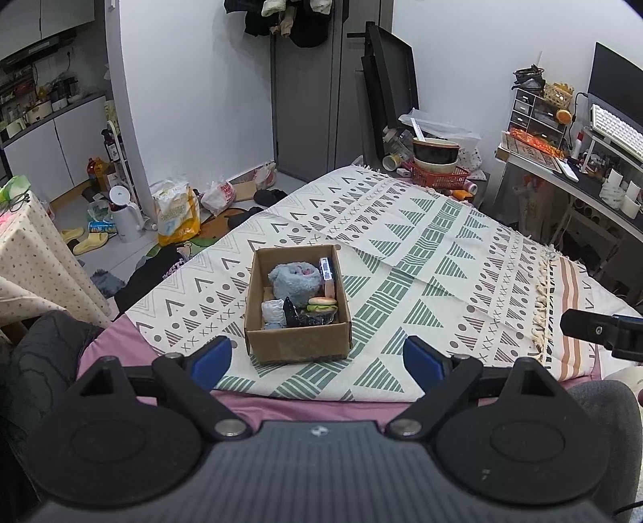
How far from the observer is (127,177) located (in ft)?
4.501

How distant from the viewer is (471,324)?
51.1cm

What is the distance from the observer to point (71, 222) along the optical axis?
1.510 meters

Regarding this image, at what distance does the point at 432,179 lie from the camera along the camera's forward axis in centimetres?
86.9

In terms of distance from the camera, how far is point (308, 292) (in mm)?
515

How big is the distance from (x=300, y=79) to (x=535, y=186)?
131.4 cm

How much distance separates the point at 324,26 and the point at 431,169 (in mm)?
988

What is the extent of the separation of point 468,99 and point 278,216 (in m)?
0.944

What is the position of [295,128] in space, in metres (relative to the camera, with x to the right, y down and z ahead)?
(-0.141, -0.848, 1.680)

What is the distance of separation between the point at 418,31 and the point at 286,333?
1.304 metres

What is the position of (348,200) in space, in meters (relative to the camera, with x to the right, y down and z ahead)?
(0.084, -0.192, 0.825)

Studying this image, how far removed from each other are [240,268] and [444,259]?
457 millimetres

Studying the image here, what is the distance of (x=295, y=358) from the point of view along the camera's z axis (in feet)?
1.469

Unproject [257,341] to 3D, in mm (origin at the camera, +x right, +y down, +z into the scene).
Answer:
(-87, 103, 411)

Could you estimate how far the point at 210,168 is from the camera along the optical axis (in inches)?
60.29

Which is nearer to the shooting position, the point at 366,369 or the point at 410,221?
the point at 366,369

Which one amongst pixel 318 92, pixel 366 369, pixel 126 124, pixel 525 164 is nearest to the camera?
pixel 366 369

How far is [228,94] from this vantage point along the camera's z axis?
137.7cm

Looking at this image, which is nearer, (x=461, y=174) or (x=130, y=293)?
(x=461, y=174)

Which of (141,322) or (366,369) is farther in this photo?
(141,322)

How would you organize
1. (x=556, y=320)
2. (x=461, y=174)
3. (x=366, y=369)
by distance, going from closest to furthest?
(x=366, y=369) → (x=556, y=320) → (x=461, y=174)

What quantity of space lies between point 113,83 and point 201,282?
123.7 centimetres

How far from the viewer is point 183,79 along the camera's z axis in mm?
1125
